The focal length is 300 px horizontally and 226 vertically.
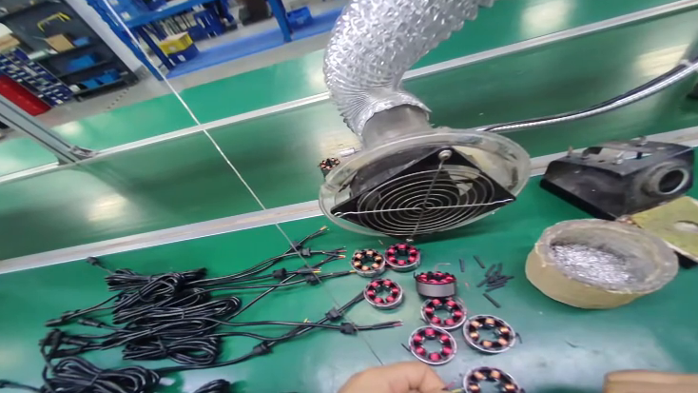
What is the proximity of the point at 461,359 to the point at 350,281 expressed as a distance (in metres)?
0.133

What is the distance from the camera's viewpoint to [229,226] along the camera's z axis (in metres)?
0.438

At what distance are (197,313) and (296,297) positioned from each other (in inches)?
4.41

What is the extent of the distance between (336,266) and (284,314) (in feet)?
0.287

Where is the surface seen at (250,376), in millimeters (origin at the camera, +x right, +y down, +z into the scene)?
(-107, 257, 290)

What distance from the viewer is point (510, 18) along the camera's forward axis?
5.598m

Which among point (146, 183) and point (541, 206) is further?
point (146, 183)

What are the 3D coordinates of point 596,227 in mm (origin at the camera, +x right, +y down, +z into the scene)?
(205, 36, 263)

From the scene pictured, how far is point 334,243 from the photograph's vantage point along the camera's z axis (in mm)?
363

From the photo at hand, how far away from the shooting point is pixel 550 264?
0.782 feet

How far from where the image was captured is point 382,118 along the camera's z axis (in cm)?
34.7

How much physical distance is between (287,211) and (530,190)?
307 mm

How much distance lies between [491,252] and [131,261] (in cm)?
48.6

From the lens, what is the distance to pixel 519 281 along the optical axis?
0.929ft

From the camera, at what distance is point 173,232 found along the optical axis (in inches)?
17.85

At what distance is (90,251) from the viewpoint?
44.9 centimetres

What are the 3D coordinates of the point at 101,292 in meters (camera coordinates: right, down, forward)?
(-0.348, 0.178, 0.385)

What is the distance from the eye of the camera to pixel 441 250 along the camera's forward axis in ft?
1.061

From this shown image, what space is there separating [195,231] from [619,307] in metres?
0.499
